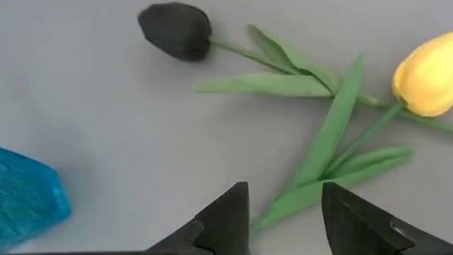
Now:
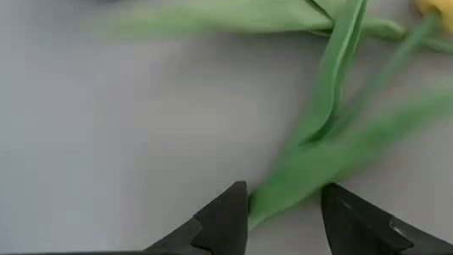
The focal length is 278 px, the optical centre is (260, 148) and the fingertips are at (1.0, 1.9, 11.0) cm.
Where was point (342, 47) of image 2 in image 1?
[341, 112]
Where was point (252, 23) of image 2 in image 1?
[282, 90]
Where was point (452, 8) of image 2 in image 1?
[413, 101]
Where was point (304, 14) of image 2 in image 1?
[315, 87]
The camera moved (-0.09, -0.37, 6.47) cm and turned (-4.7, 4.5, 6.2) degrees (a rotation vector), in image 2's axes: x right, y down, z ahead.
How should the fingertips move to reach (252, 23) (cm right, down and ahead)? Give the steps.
Match in image 1: (282, 90)
Lens distortion: small
Without the rotation = (282, 90) rotated by (4.7, -4.5, -6.2) degrees = (253, 65)
Disparity in y = 65 − 23 = 42 px
Pixels from centre = 65 − 148 = -83 px
Depth = (focal length × move down − pixels from centre × move ahead) / disparity = (278 × (-0.37) − (-83) × 6.47) / 42 = (-102.86 − (-537.01)) / 42 = 434.15 / 42 = 10.3 cm
Right of the camera = (x − centre x) × depth / focal length = (252 − 260) × 10.3 / 278 = -0.3 cm
Down from the camera = (y − centre y) × depth / focal length = (23 − 148) × 10.3 / 278 = -4.6 cm
From the fingertips = (right, down, depth) − fingertips = (-0.3, -4.6, 10.3) − (1.0, 1.9, 11.0) = (-1.3, -6.5, -0.7) cm
If I closed now, would that point be between the fingertips? no
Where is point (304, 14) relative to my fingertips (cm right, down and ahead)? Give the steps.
Match in image 1: (315, 87)
Lens distortion: small
Without the rotation = (315, 87) rotated by (4.7, -4.5, -6.2) degrees = (285, 59)
Disparity in y = 59 − 14 = 45 px
Pixels from centre = 59 − 148 = -89 px
Depth = (focal length × move down − pixels from centre × move ahead) / disparity = (278 × (-0.37) − (-89) × 6.47) / 45 = (-102.86 − (-575.83)) / 45 = 472.97 / 45 = 10.5 cm
Right of the camera = (x − centre x) × depth / focal length = (304 − 260) × 10.5 / 278 = 1.7 cm
Down from the camera = (y − centre y) × depth / focal length = (14 − 148) × 10.5 / 278 = -5.1 cm
From the fingertips = (right, down, depth) − fingertips = (1.7, -5.1, 10.5) − (1.0, 1.9, 11.0) = (0.7, -7.0, -0.5) cm
If I closed now, would that point be between the fingertips? no
